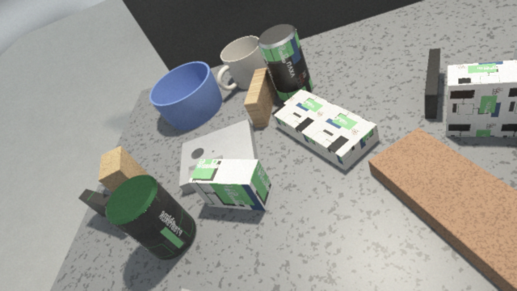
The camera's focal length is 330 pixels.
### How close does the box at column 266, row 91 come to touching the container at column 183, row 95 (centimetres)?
8.9

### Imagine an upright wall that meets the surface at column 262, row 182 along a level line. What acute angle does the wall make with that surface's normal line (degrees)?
90

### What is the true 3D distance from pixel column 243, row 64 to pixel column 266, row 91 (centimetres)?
8.6

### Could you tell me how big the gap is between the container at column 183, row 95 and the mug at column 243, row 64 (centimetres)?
0.6

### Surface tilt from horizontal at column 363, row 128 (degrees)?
1

